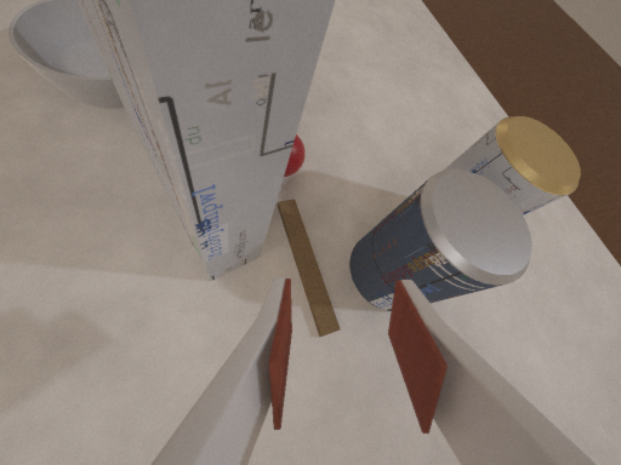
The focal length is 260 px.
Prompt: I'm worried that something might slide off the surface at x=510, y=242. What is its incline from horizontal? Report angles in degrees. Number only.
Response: 0

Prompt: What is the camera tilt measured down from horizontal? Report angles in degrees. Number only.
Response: 61

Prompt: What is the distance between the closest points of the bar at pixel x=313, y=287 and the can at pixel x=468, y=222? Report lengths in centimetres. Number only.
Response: 3

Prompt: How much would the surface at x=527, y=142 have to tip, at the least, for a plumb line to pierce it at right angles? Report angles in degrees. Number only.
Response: 0

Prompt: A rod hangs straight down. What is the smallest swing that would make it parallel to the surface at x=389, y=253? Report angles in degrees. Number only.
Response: 0

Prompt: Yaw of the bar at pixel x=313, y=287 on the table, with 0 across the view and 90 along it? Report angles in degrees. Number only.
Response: 71

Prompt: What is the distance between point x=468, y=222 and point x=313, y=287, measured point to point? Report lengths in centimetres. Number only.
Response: 12

